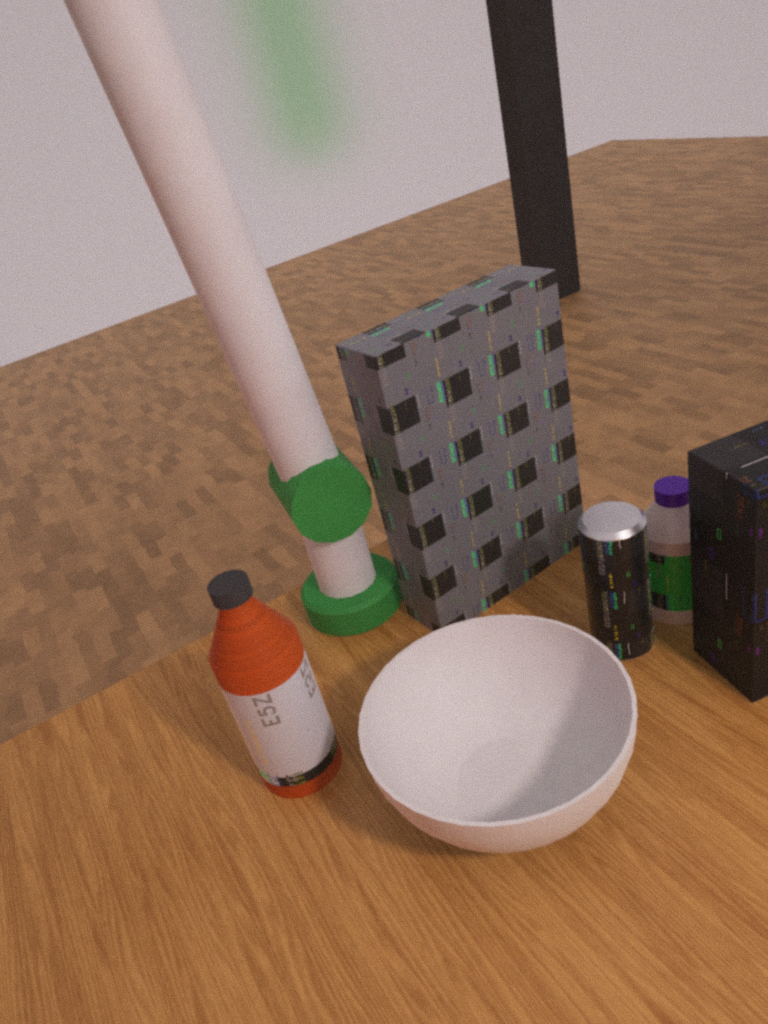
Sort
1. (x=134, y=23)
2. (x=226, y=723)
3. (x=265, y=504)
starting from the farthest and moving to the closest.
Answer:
1. (x=265, y=504)
2. (x=226, y=723)
3. (x=134, y=23)

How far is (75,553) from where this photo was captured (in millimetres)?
2419

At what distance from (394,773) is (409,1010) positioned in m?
0.15

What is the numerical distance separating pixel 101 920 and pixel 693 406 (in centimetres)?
215.5

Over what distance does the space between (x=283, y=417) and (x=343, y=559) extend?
0.521 feet

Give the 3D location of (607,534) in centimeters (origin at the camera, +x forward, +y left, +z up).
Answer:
(60.9, -17.2, -1.7)

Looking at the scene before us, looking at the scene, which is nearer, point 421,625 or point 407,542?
point 407,542

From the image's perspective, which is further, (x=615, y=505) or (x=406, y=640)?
(x=406, y=640)

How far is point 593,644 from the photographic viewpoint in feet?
1.93

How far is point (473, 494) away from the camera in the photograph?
712 millimetres

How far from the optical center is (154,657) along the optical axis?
1889 millimetres

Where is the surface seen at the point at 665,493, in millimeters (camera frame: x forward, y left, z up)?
(650, -232, 15)

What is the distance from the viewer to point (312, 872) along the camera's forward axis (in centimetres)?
57.2

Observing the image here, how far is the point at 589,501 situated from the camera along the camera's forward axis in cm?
202.7

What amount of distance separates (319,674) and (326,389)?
7.963 feet

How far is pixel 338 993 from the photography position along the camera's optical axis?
49.6cm

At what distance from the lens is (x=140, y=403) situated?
344.2 centimetres

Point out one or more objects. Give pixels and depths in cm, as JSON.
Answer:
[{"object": "bottle", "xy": [271, 690], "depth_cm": 57.3}, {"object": "bowl", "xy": [500, 731], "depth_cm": 63.5}]
